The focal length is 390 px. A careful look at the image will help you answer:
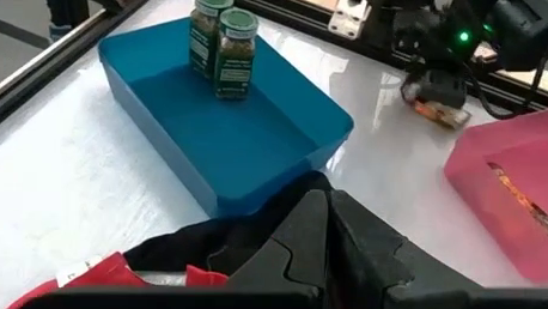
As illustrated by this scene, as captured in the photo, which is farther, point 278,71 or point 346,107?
point 346,107

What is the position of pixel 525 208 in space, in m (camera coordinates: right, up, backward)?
(0.268, -0.058, -0.399)

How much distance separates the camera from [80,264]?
349 millimetres

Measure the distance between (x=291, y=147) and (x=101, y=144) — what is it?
21.6 centimetres

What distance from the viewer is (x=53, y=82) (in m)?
0.474

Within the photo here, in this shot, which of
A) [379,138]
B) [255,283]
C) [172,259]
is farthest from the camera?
[379,138]

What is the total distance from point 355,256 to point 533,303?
0.040 meters

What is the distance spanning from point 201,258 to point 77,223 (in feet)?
0.409

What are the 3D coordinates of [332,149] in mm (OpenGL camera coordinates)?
(64, 6, -423)

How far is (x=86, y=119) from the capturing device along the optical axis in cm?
44.9

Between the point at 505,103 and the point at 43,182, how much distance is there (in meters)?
0.657

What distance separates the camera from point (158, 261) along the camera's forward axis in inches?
13.74

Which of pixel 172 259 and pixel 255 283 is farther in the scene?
pixel 172 259

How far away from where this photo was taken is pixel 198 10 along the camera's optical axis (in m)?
0.458

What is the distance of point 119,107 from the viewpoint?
1.537 ft

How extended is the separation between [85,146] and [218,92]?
0.546 ft

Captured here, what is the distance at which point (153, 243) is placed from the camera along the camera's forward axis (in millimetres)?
353

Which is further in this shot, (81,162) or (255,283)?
(81,162)

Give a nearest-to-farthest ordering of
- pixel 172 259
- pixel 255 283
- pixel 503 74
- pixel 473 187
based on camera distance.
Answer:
pixel 255 283
pixel 172 259
pixel 473 187
pixel 503 74

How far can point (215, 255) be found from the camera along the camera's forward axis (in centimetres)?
34.3

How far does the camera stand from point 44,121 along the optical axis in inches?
17.16

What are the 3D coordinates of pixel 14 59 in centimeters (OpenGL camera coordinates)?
(-109.1, 40.2, -166.6)
